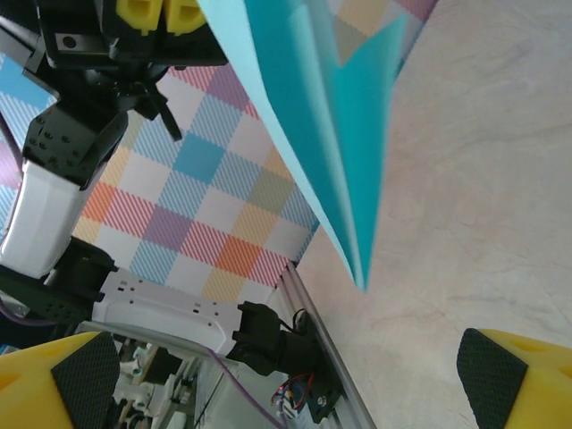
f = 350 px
Q: What's the z-distance of the spot at pixel (533, 322) from the camera? I need it in cm. Leave out the unit.
A: 28.9
Q: Hey, which is nearer the camera, the spot at pixel (340, 337) or the spot at pixel (495, 410)?
A: spot at pixel (495, 410)
Q: For this image, is the camera closer to the spot at pixel (504, 398) or not, when compared with the spot at pixel (407, 44)?
A: Yes
Q: How far is the spot at pixel (105, 224) from me, looking through this camera? I need it in cm. Leave out the unit.
A: 75.0
Q: Let me know the depth of the spot at pixel (331, 378). I need it in cm. Leave out the unit.
A: 49.6
Q: I'd like to know the distance between the spot at pixel (340, 337) and the spot at pixel (504, 398). I need it in cm. Leave out the unit.
A: 48.0
